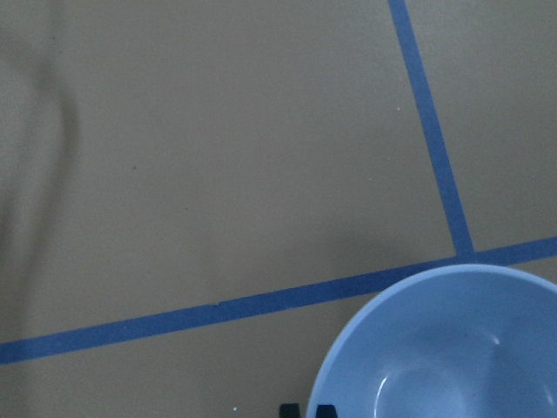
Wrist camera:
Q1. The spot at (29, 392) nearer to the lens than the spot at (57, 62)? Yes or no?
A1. Yes.

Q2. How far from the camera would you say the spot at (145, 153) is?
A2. About 21.2cm.

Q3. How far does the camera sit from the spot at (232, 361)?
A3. About 19.3cm.

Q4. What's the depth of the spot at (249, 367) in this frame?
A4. About 19.3cm.

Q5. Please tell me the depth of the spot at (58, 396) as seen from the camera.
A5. About 18.8cm.

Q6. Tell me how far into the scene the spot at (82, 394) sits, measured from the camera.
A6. About 18.8cm.

